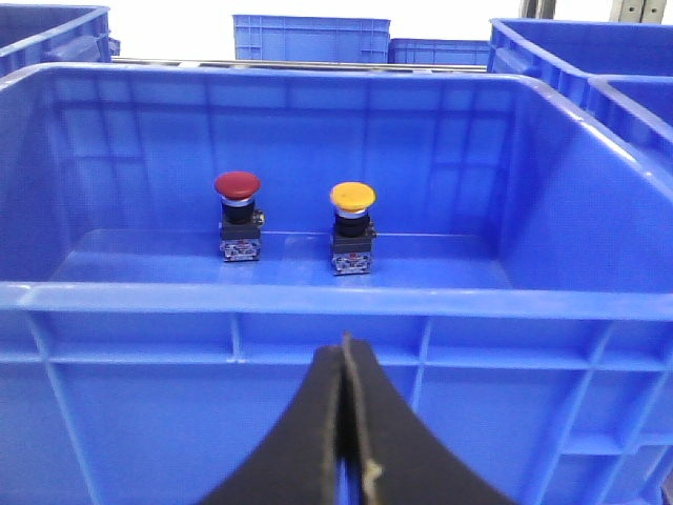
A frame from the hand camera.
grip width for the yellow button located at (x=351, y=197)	4 cm.
